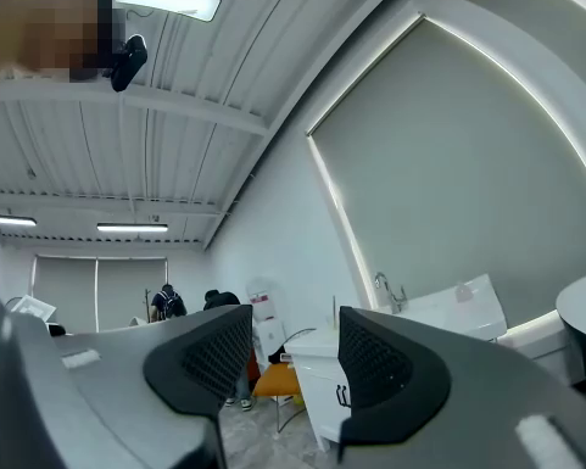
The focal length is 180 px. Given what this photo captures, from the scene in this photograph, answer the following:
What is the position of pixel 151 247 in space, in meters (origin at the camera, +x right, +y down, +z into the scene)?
(-3.397, 0.375, 3.822)

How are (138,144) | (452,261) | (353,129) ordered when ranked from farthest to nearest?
1. (138,144)
2. (353,129)
3. (452,261)

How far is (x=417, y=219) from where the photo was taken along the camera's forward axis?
1.011 m

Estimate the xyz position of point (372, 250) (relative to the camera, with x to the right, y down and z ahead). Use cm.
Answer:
(57.3, 12.0, 127.6)

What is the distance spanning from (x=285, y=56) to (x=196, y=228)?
3.583m

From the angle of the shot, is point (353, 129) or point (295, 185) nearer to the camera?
point (353, 129)

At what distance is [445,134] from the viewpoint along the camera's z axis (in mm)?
818

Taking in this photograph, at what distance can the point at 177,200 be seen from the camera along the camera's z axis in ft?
8.826

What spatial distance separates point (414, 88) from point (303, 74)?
35.98 inches

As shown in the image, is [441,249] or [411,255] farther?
[411,255]

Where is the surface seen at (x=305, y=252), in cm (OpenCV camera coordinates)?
(10.6, 16.0, 159.5)

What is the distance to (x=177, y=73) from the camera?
1069mm

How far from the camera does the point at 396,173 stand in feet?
3.613

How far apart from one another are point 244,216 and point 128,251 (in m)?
3.316

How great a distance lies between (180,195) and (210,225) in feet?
3.842

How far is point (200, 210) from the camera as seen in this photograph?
2.936 meters

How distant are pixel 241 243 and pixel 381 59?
274.9 cm

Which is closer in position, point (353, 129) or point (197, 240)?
point (353, 129)

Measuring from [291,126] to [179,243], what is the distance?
13.210ft

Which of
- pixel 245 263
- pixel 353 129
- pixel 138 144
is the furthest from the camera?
pixel 245 263

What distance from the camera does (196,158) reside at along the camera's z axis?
81.09 inches

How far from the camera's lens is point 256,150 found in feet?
6.434

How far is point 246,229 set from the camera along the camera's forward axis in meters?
2.583
